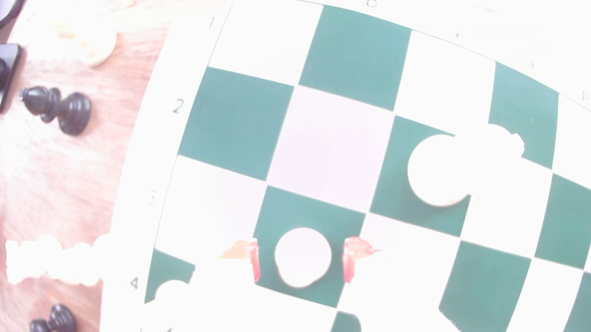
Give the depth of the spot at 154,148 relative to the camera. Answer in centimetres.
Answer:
14.2
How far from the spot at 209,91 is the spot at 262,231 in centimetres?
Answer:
5.8
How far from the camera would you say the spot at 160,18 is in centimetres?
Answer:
14.7
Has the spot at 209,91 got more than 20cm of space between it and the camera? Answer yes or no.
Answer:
no
